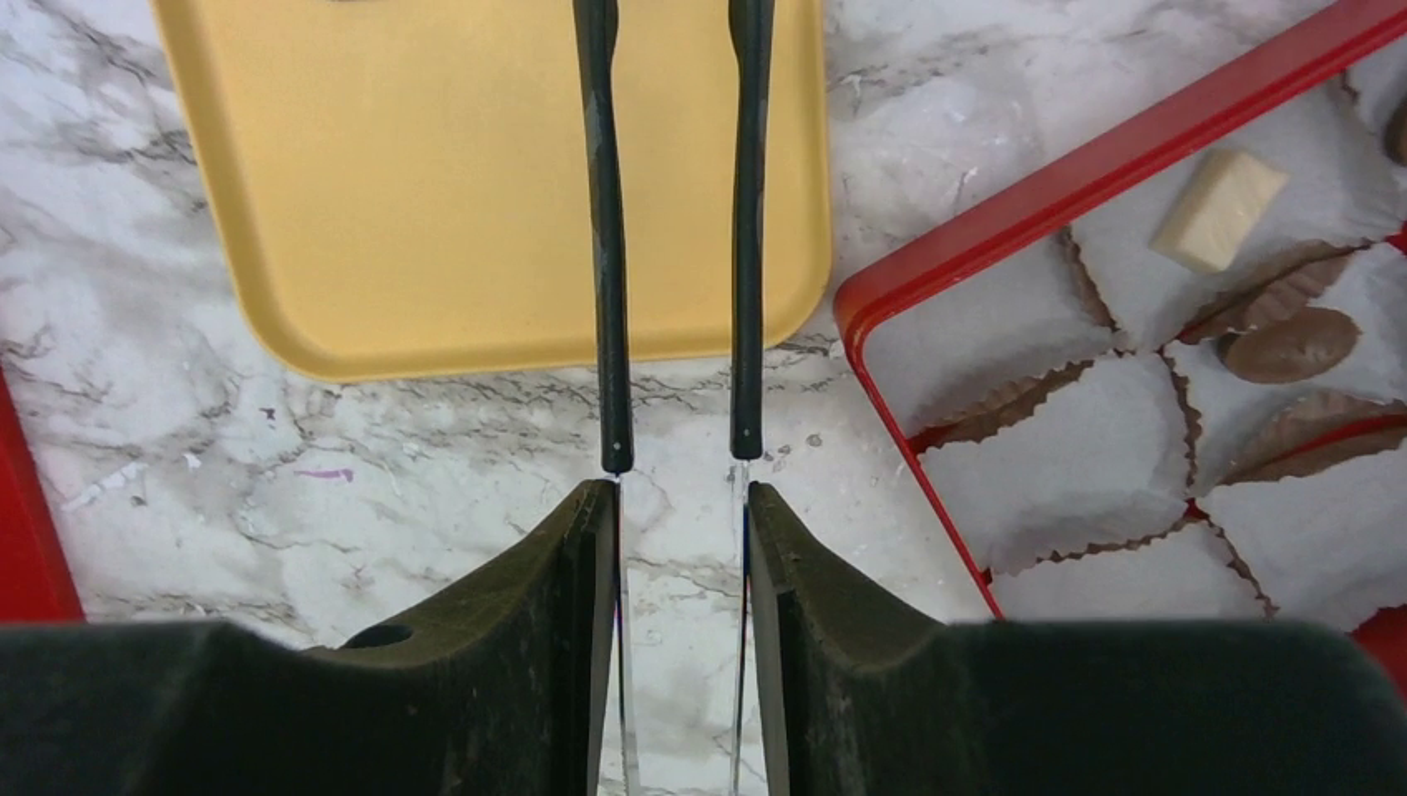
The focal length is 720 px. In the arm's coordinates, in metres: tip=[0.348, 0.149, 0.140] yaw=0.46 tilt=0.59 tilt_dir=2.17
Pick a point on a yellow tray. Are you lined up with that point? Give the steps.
Yellow tray: at (384, 111)
Spot straight below the gripper: (727, 356)
Offset right in the picture ~ -0.121 m
Offset up in the picture ~ 0.088 m
Picture right, in the arm's axes = (cos(yaw), sin(yaw)) = (cos(0.46), sin(0.46)) = (0.896, 0.444)
Picture up, in the arm's axes = (-sin(yaw), cos(yaw)) = (-0.444, 0.896)
Move = offset right * picture right + offset up * picture up = -0.121 * (0.896, 0.444) + 0.088 * (-0.444, 0.896) = (-0.147, 0.025) m
Target = tip + move = (0.348, 0.149) + (-0.147, 0.025) = (0.201, 0.174) m
Distance to move = sqrt((-0.147)**2 + 0.025**2) = 0.149 m
Lined up (within 0.02 m)? 0.149 >= 0.02, so no
